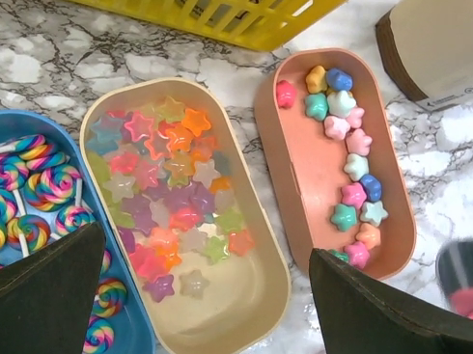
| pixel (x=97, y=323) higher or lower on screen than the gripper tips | lower |
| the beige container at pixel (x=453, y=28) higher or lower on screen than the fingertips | higher |
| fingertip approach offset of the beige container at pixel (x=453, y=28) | 227 millimeters |
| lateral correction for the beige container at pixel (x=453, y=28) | right |
